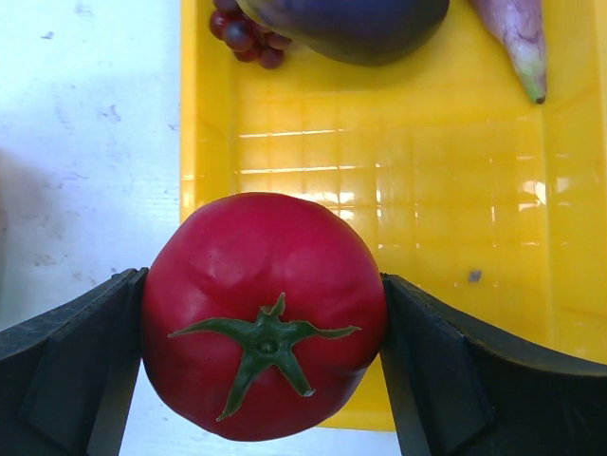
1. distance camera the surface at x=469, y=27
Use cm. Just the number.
29.4
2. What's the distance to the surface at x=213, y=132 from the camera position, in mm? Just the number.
277
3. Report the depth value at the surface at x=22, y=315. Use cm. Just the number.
32.4
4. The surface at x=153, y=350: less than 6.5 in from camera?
yes
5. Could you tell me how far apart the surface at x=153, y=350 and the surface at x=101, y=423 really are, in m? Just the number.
0.022
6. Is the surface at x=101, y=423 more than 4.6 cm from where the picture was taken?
yes
